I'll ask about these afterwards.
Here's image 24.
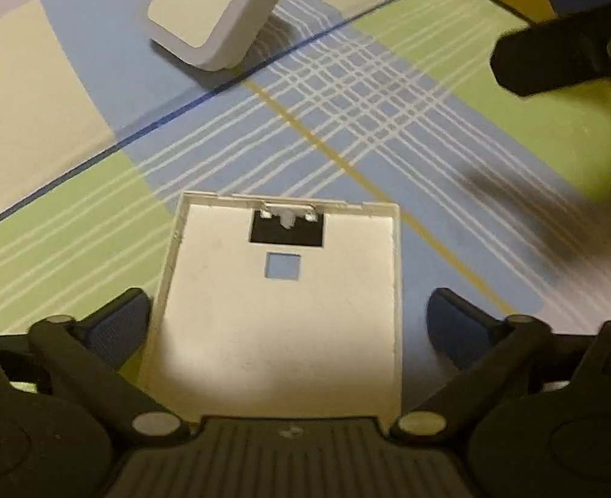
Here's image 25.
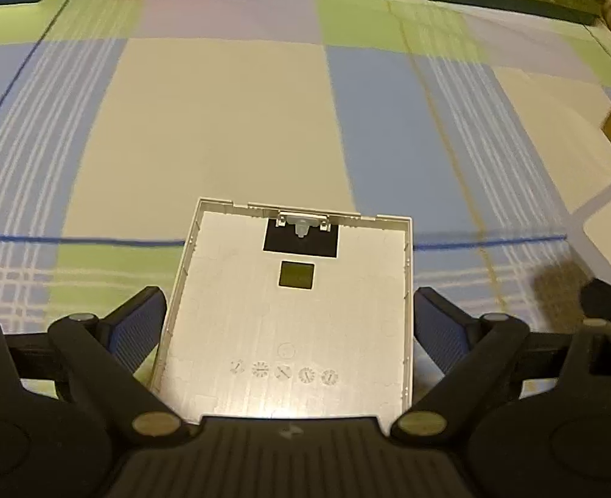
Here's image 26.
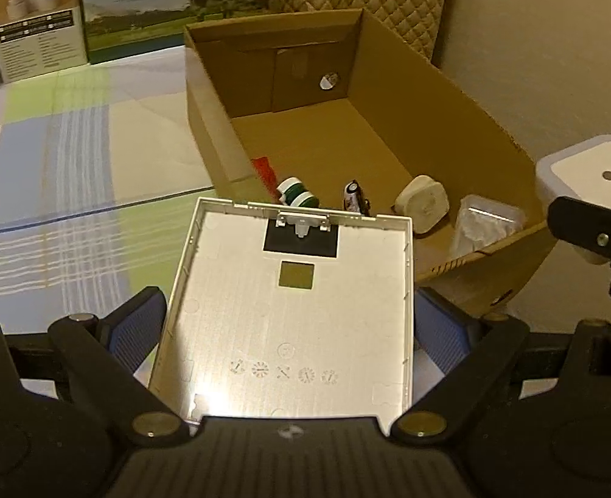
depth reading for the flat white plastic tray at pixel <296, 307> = 15.9 cm.
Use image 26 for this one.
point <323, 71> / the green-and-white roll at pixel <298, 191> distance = 19.1 cm.
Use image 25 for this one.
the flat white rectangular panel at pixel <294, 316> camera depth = 15.8 cm.
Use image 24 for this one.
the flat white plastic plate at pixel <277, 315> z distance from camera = 16.0 cm.
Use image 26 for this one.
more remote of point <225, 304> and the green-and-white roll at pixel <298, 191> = The green-and-white roll at pixel <298, 191>.
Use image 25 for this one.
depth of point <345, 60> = 30.4 cm.
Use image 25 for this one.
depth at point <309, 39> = 31.3 cm.
